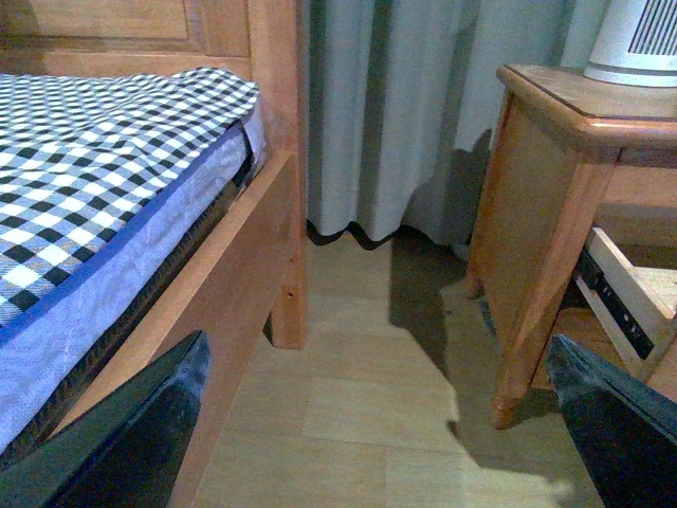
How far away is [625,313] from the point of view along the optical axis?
15.85 inches

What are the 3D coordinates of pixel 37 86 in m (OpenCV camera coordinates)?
(-0.351, -0.203, 0.489)

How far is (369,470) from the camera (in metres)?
0.602

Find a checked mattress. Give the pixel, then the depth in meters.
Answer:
(94, 170), 0.263 meters

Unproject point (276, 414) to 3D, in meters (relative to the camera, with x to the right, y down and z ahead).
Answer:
(-0.099, 0.248, 0.677)

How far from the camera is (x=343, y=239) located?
46.23 inches

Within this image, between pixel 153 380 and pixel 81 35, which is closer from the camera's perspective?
pixel 153 380

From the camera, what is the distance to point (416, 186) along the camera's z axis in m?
1.081

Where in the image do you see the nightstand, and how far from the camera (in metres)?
(550, 137), 0.516 metres

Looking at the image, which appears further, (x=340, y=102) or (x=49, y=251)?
(x=340, y=102)

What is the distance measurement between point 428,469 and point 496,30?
2.621 feet

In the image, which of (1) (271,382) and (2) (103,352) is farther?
(1) (271,382)

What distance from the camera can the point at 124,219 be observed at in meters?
0.251

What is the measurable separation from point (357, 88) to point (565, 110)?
0.550 m

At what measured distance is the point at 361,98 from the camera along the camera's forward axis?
37.15 inches

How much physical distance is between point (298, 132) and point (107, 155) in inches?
12.67

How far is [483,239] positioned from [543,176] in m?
0.251

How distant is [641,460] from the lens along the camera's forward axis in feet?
0.245

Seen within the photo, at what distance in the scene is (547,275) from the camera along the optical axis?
0.509m
